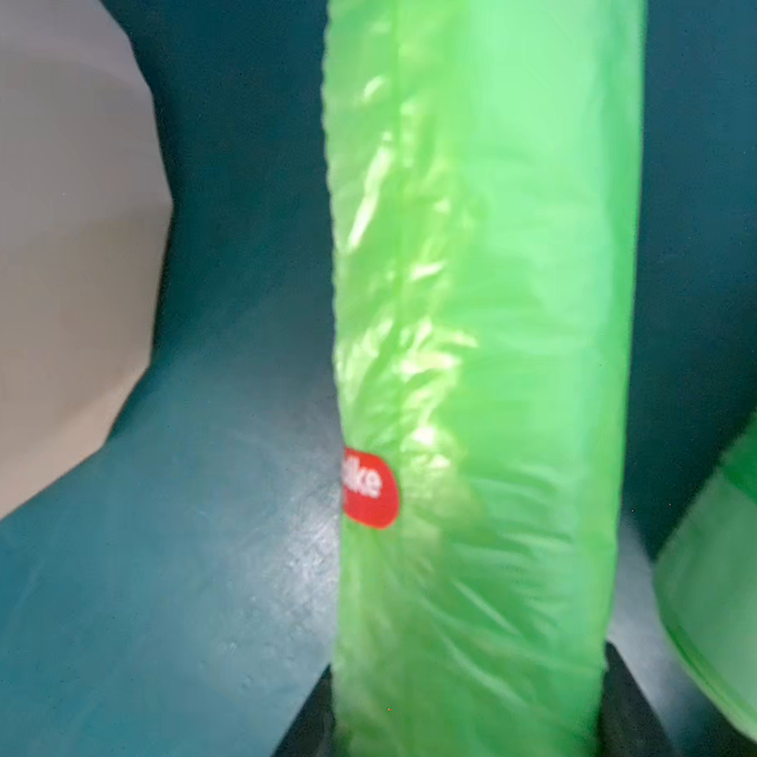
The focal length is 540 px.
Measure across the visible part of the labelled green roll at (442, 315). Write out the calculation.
Physical size ≈ 3.7 cm
Edge pixels: (336, 315), (630, 315)
Size in the image = 630 - 336 = 294 px
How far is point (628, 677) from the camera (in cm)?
8.6
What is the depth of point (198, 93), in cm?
13.1
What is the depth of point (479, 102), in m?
0.060
